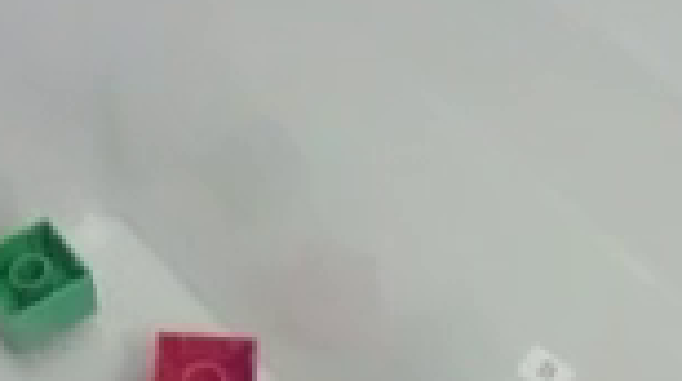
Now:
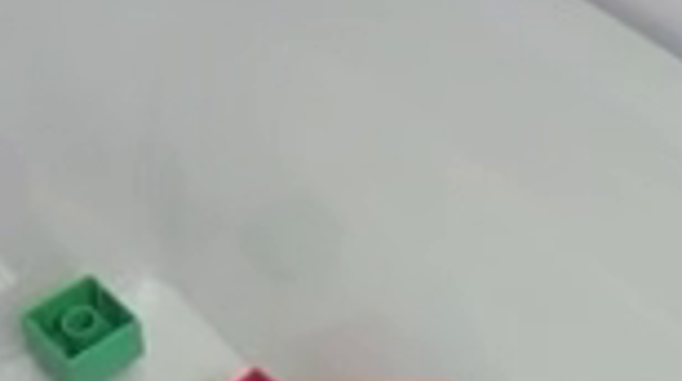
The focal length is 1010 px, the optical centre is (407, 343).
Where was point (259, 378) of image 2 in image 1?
[219, 326]
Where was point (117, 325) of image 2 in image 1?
[71, 276]
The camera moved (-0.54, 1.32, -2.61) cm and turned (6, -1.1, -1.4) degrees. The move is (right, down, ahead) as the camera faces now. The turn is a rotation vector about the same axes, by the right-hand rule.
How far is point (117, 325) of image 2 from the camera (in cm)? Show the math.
Same point in image 1: (71, 276)
Lens distortion: too large to triangulate
Depth ~ 35.0 cm
